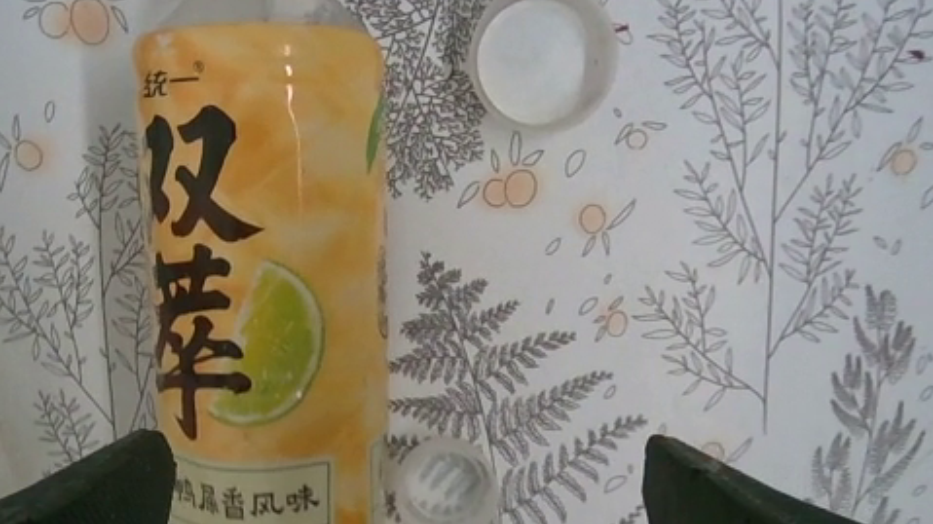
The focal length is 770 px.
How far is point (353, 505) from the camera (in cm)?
19.6
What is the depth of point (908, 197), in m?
0.234
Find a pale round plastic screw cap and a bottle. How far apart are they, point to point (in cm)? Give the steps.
Pale round plastic screw cap: at (447, 487), depth ~ 25.3 cm
Bottle: at (260, 78), depth ~ 16.3 cm
Gap across the image ~ 11.3 cm
Depth gap = 25.3 - 16.3 = 9.0 cm
Straight-line distance = sqrt(gap across the image**2 + depth gap**2) = sqrt(11.3**2 + 9.0**2) = 14.4 cm
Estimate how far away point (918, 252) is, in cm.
23.8
